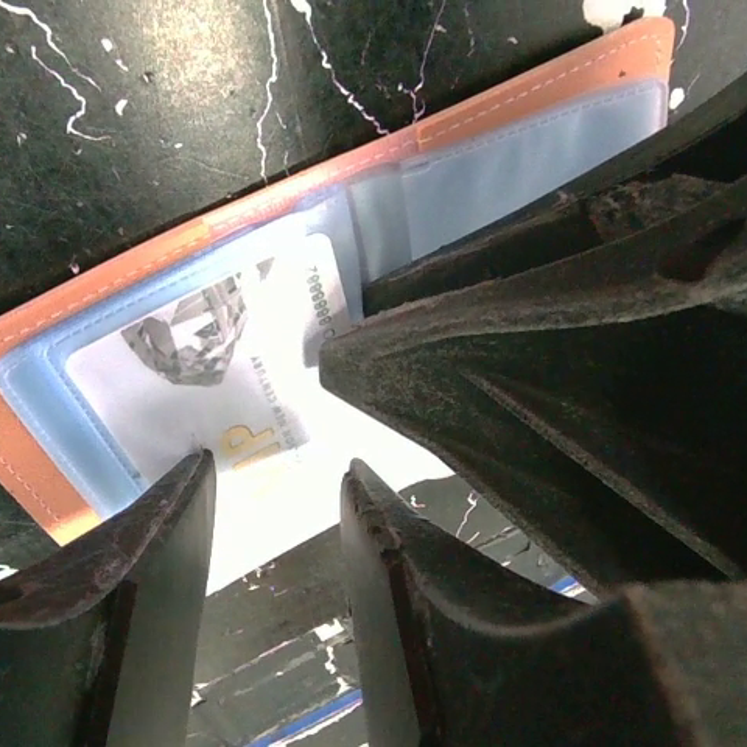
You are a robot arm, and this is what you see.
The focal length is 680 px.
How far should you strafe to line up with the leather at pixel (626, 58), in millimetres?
I'd say 72 mm right.
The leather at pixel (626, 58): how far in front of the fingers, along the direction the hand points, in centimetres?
5.5 cm or so.
